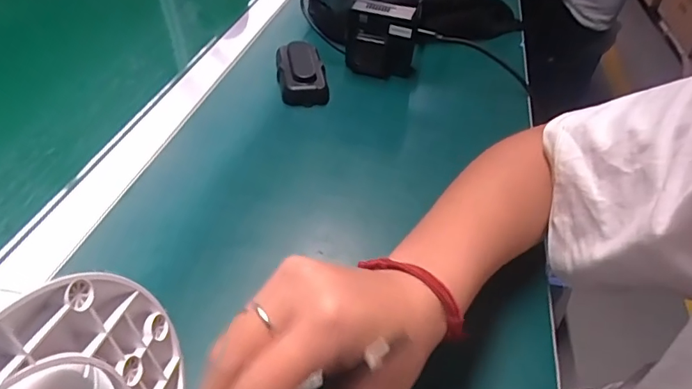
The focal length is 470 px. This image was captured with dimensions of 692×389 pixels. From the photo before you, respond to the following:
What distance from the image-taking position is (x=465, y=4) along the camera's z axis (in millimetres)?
612

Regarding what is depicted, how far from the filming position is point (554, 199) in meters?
0.313

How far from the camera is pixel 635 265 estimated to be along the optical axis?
0.848 ft

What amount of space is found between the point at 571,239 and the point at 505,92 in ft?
0.922

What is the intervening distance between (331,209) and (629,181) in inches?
8.82

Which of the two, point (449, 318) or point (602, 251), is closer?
point (449, 318)

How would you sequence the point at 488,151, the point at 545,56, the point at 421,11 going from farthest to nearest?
the point at 545,56 → the point at 421,11 → the point at 488,151

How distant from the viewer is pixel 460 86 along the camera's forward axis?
0.533 m

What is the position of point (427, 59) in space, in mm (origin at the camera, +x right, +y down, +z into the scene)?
(97, -161, 555)

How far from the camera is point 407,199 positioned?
0.430 meters

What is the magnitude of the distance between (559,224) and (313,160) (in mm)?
220

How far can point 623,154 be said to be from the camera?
10.40 inches

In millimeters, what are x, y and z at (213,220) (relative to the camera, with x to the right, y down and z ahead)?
(-104, 20, 372)

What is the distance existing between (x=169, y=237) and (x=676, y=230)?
322 millimetres

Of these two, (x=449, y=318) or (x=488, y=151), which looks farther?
(x=488, y=151)

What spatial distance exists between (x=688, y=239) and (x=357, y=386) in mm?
173

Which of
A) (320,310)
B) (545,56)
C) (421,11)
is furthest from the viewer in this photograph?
(545,56)

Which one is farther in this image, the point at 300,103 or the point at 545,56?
the point at 545,56

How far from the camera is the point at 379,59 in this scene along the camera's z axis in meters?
0.539

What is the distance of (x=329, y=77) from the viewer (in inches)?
21.12

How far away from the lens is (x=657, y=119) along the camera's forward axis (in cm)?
25.2

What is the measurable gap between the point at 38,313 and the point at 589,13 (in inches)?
53.70

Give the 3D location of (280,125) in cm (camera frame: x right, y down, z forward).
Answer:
(-6.6, -7.0, 47.4)
